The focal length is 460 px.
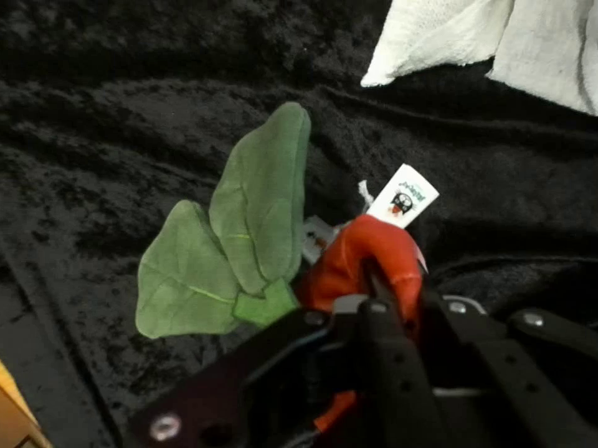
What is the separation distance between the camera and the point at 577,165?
263mm

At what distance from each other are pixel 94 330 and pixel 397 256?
0.27 m

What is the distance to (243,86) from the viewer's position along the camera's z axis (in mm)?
278

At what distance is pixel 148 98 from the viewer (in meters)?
0.29

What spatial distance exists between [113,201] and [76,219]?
0.03 meters

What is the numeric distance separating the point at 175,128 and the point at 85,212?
87 mm

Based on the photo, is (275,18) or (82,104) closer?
(275,18)

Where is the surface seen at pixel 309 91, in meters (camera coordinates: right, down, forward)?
(0.007, -0.079, 0.274)

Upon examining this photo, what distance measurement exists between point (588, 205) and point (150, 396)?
1.063ft

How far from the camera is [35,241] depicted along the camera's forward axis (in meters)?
0.32

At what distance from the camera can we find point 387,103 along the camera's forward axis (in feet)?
0.88

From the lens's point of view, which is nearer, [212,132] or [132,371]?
[212,132]

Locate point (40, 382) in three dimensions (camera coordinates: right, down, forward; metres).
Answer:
(-0.195, 0.120, 0.349)

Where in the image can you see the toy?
(269, 249)

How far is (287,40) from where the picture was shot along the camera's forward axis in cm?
26.9

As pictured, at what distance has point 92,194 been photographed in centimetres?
30.9

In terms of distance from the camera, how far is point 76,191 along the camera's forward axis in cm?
31.0

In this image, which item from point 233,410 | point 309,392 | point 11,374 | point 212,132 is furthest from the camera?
point 11,374
